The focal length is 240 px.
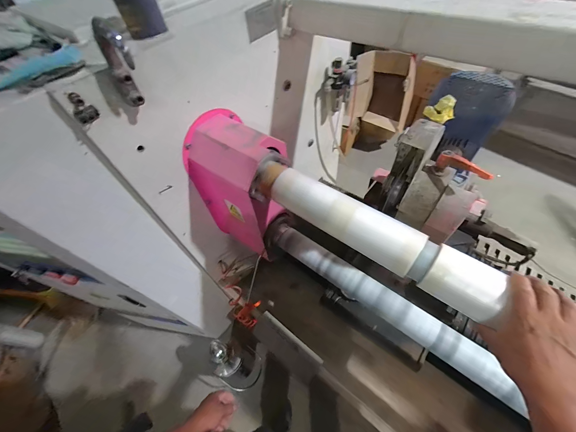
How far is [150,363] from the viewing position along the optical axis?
135.6 cm

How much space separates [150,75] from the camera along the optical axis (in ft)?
1.448

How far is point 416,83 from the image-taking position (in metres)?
1.954

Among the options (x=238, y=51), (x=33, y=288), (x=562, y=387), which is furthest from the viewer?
(x=33, y=288)

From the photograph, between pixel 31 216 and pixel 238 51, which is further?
pixel 31 216

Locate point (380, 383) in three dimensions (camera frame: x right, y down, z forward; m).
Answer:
(0.335, 0.606, 0.878)

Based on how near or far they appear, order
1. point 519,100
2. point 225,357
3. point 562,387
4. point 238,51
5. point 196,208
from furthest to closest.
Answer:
point 519,100, point 225,357, point 196,208, point 238,51, point 562,387

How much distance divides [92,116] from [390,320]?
2.516ft

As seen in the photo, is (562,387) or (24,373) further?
(24,373)

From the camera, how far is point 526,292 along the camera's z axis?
1.106 ft

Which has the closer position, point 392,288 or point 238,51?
point 238,51

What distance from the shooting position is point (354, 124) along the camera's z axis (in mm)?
2047

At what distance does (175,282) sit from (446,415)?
43.46 inches

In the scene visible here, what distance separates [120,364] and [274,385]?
881 millimetres

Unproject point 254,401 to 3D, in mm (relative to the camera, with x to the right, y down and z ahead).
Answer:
(-167, 914, 1194)

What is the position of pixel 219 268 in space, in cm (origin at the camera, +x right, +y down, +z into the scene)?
(-27.8, 21.5, 99.1)

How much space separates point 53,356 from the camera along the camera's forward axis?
1.312m

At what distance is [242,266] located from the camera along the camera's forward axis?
3.626 feet

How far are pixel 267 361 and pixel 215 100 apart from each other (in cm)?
124.3

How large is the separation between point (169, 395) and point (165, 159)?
1.333 metres

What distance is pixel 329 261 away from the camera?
2.291ft

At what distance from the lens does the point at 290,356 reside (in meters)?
1.257

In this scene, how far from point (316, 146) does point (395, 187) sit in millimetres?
692
